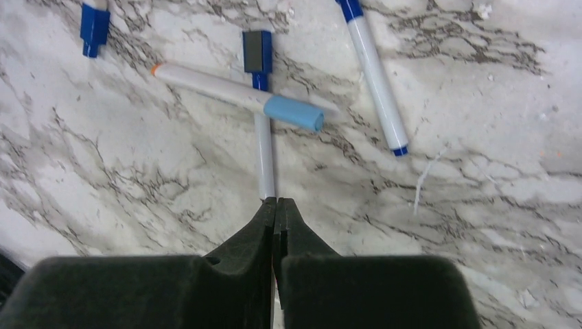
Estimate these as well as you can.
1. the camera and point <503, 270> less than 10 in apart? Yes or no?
yes
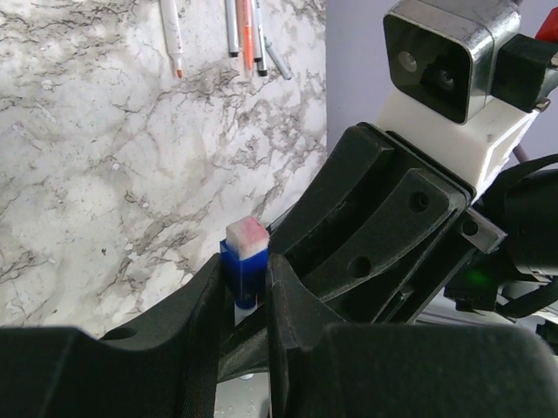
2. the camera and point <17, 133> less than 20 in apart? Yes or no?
yes
